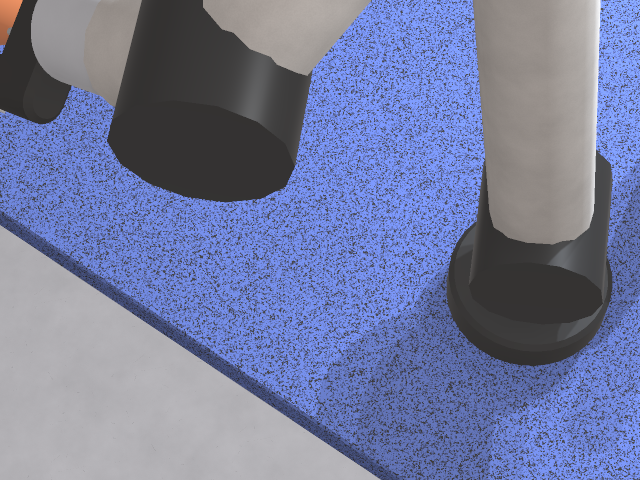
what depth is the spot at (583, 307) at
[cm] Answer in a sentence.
Looking through the camera, the spot at (583, 307) is about 120 cm away.

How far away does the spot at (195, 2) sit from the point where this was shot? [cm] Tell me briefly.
The spot at (195, 2) is at a depth of 83 cm.

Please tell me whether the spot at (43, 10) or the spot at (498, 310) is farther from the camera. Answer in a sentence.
Of the pair the spot at (43, 10) and the spot at (498, 310), the one farther out is the spot at (498, 310).

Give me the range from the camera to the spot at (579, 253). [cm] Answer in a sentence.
Relative to the camera, the spot at (579, 253) sits at a depth of 116 cm.

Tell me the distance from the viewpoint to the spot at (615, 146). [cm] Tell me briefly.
The spot at (615, 146) is at a depth of 138 cm.

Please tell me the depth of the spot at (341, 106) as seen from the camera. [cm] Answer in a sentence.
In camera coordinates, the spot at (341, 106) has a depth of 139 cm.

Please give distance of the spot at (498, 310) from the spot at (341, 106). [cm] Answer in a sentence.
The segment joining the spot at (498, 310) and the spot at (341, 106) has a length of 26 cm.

